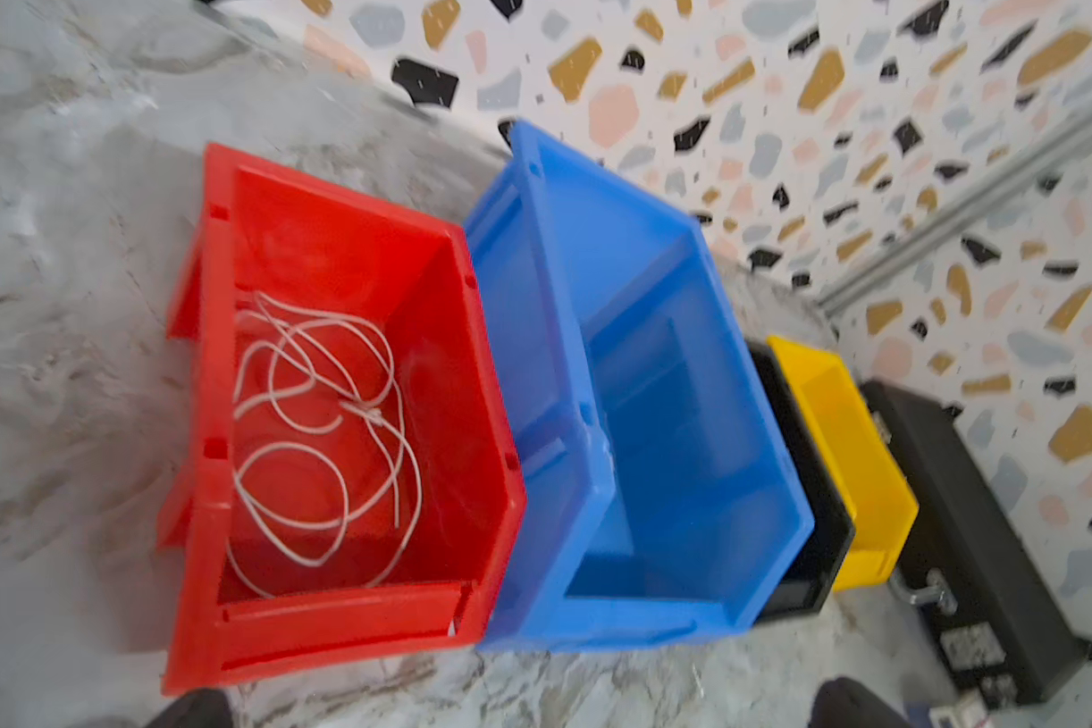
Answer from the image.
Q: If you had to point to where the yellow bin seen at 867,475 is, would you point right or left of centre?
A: right
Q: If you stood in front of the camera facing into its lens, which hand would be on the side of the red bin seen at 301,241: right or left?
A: right
